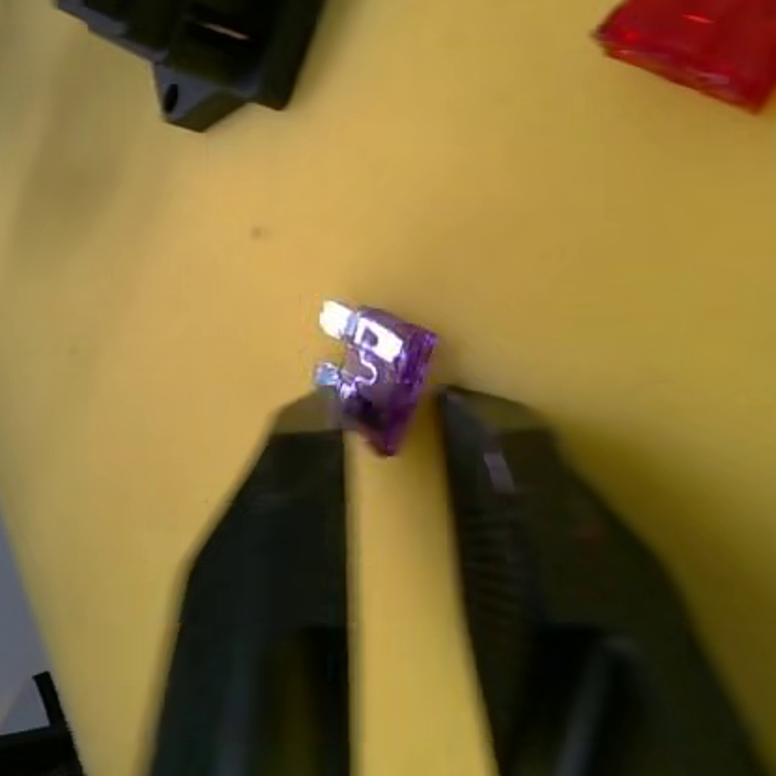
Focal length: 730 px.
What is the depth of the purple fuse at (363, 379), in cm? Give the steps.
Actual size ≈ 1.6 cm
Edges: (351, 422), (383, 313)
Apparent size = √((383 - 351)² + (422 - 313)²) = 114 px
Distance from the camera = focal length × actual size / apparent size = 730 × 1.6 / 114 = 10.2 cm
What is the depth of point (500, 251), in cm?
9.4
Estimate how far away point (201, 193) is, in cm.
14.7
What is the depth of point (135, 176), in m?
0.17
